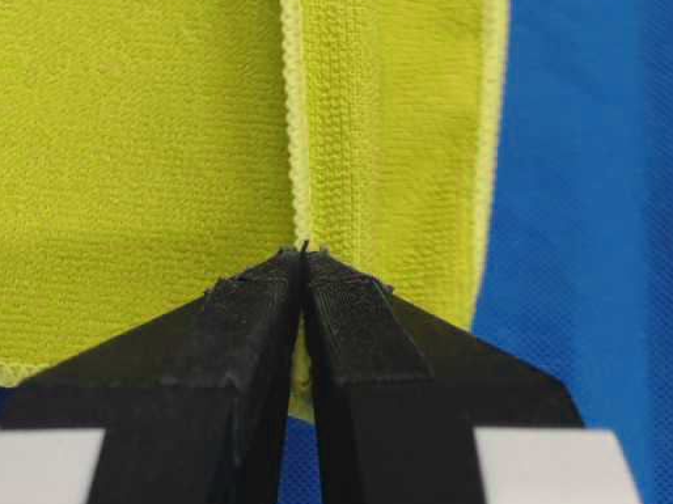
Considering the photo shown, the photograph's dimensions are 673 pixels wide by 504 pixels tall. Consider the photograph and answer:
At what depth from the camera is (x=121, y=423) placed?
3.50 inches

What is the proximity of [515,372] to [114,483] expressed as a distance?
47mm

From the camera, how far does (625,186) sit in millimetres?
209

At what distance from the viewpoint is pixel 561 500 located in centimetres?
8.9

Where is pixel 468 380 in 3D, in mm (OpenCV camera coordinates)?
(15, 15, 97)

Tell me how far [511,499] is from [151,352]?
0.047 m

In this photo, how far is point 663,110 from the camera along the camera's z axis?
21.3cm

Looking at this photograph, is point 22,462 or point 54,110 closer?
point 22,462

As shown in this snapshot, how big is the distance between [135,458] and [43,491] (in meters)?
0.011

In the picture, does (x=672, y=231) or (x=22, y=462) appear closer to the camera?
(x=22, y=462)

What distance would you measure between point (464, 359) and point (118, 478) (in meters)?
0.044

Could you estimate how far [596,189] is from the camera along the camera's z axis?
0.209m

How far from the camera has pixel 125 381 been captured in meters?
0.094

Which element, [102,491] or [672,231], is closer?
[102,491]

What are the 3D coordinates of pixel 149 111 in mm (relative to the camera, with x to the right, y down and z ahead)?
(-43, -32, 189)

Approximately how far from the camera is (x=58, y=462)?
0.288ft

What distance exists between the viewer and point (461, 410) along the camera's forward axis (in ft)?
0.300

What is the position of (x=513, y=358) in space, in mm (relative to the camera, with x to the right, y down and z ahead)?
(22, 13, 103)

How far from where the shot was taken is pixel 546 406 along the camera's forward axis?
92 mm
